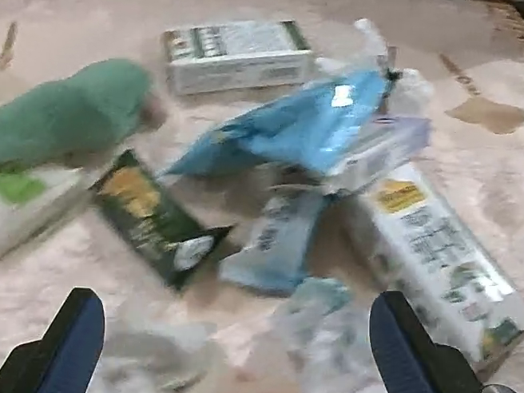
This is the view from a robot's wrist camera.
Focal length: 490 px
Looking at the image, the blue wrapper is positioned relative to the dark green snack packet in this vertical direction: up.
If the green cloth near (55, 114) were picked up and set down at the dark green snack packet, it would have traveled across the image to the right.
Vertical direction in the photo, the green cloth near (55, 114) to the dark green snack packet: down.
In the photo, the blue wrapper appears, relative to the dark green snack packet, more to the right.
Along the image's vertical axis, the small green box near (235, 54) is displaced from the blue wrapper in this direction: up.
